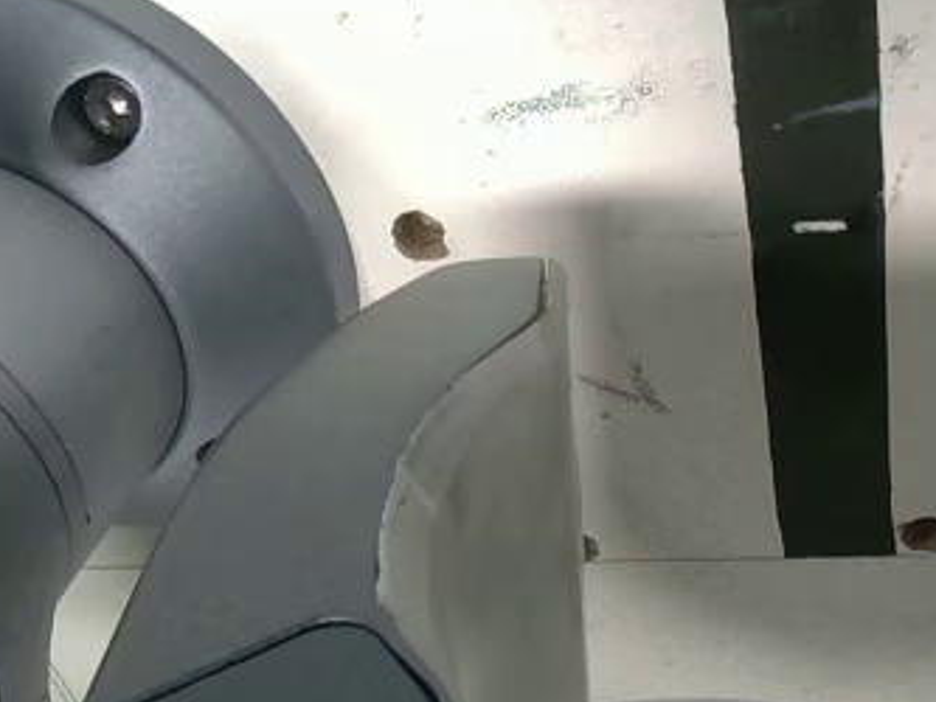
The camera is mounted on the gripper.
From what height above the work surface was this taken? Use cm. approximately 15.2 cm
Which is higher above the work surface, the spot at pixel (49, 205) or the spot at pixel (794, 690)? the spot at pixel (49, 205)
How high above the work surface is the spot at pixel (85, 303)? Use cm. approximately 3.6 cm
